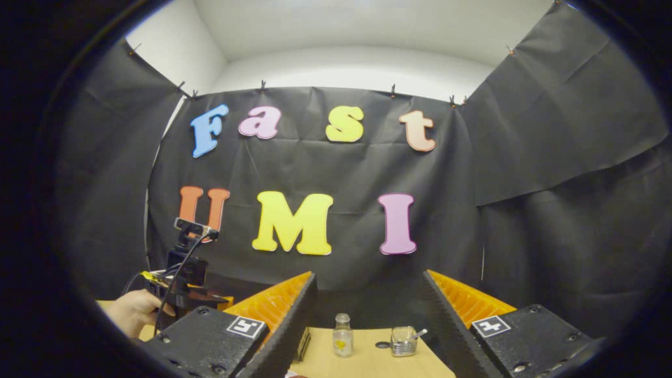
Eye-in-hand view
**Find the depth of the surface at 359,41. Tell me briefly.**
It's about 1766 mm away.

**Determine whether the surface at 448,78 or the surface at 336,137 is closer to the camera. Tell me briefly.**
The surface at 336,137 sits closer.

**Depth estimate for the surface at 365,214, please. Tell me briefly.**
It's 912 mm away.

